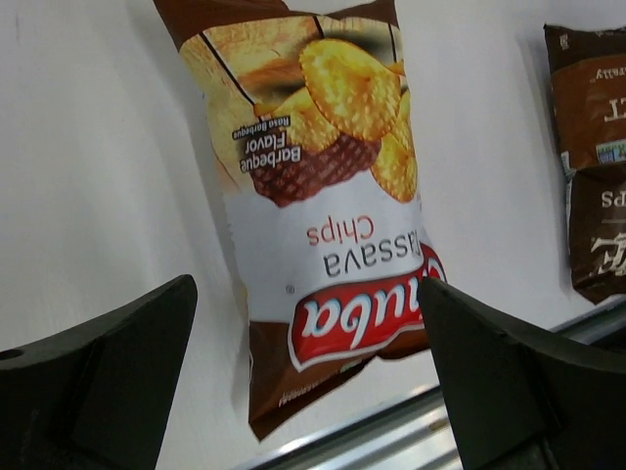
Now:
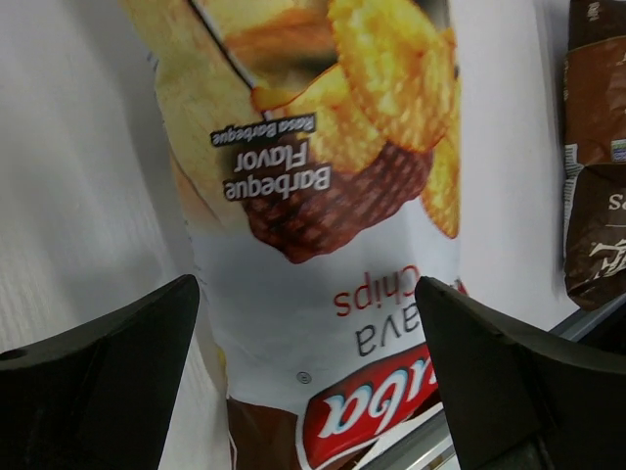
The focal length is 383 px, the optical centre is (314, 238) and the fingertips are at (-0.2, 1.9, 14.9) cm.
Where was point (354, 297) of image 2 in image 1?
[321, 232]
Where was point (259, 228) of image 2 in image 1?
[259, 187]
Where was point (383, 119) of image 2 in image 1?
[338, 119]
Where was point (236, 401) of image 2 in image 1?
[253, 323]
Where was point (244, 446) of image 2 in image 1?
[258, 357]
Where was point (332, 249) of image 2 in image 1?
[304, 198]
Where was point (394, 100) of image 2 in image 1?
[346, 107]
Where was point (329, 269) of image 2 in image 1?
[303, 212]
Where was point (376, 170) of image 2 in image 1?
[333, 150]
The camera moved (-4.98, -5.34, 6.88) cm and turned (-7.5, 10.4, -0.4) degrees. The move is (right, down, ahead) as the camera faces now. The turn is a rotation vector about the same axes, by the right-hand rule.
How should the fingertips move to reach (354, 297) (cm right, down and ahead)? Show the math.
In image 1: (321, 232)
Lens distortion: small
Without the rotation = (321, 232) rotated by (7.5, -10.4, 0.4) degrees = (251, 181)
Disparity in y = 181 - 297 = -116 px
Pixels from centre = 181 - 238 = -57 px
Depth = (focal length * move down - pixels from centre * move ahead) / disparity = (383 * (-5.34) - (-57) * 6.88) / (-116) = (-2045.22 - (-392.16)) / (-116) = -1653.06 / (-116) = 14.3 cm
Right of the camera = (x - centre x) * depth / focal length = (354 - 314) * 14.3 / 383 = 1.5 cm
Down from the camera = (y - centre y) * depth / focal length = (297 - 238) * 14.3 / 383 = 2.2 cm
Offset = (right, down, depth) - fingertips = (1.5, 2.2, 14.3) - (-0.2, 1.9, 14.9) = (1.7, 0.3, -0.6) cm
Between the fingers? yes
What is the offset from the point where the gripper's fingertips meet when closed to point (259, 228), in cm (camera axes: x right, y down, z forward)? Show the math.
In image 1: (259, 187)
Lens distortion: small
Without the rotation = (259, 187) rotated by (7.5, -10.4, 0.4) degrees = (183, 130)
Disparity in y = 130 - 228 = -98 px
Pixels from centre = 130 - 238 = -108 px
Depth = (focal length * move down - pixels from centre * move ahead) / disparity = (383 * (-5.34) - (-108) * 6.88) / (-98) = (-2045.22 - (-743.04)) / (-98) = -1302.18 / (-98) = 13.3 cm
Right of the camera = (x - centre x) * depth / focal length = (259 - 314) * 13.3 / 383 = -1.9 cm
Down from the camera = (y - centre y) * depth / focal length = (228 - 238) * 13.3 / 383 = -0.3 cm
Offset = (right, down, depth) - fingertips = (-1.9, -0.3, 13.3) - (-0.2, 1.9, 14.9) = (-1.7, -2.2, -1.6) cm
Between the fingers? no
